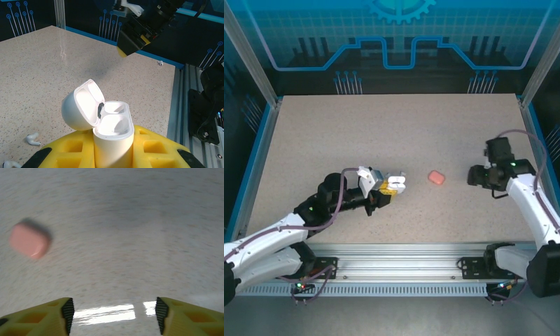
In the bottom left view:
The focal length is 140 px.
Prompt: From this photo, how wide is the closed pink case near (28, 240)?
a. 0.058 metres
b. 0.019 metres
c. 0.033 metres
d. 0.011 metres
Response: a

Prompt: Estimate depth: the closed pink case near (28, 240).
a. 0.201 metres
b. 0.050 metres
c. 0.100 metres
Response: a

